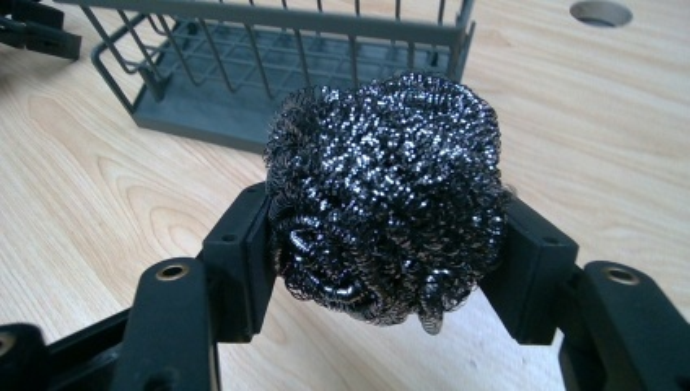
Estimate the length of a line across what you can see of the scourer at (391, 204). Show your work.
Actual size ~ 5.3 cm
Edges: (270, 211), (507, 199)
Size in the image = sqrt((507 - 270)**2 + (211 - 199)**2) = 237 px
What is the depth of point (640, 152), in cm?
22.0
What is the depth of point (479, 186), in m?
0.073
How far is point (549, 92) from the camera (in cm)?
25.9
